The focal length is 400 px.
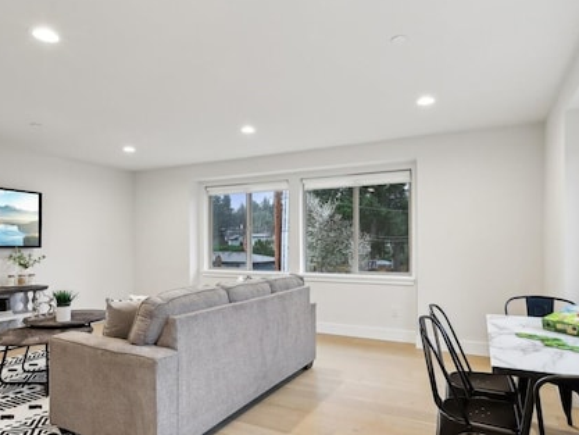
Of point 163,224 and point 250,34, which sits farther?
point 163,224

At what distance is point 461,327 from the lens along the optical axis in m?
4.47

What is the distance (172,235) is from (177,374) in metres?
4.46

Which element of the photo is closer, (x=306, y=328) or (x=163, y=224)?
(x=306, y=328)

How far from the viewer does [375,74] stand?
9.87 feet

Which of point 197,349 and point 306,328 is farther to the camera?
point 306,328

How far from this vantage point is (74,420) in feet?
7.39

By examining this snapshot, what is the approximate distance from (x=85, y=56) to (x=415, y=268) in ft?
13.2

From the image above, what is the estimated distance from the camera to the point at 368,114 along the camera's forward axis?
3.94m

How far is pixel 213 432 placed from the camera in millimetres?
2452

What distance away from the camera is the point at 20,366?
12.1ft

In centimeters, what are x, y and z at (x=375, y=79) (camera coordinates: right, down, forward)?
(63, -101, 311)

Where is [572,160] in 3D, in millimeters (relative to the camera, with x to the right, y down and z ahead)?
(2105, -412, 3150)

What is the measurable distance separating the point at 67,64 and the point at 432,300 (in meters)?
4.16

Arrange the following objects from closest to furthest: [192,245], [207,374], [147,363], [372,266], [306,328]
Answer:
[147,363], [207,374], [306,328], [372,266], [192,245]

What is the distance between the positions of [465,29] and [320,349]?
3358 mm

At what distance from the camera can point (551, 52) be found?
8.95ft

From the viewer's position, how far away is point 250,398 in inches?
109

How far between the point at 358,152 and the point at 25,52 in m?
3.59

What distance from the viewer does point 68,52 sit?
2571 millimetres

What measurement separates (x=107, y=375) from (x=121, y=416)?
23 centimetres

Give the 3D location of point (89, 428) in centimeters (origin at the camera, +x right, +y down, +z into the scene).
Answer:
(-116, 122, 219)

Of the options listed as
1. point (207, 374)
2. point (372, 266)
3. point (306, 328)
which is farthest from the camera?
point (372, 266)
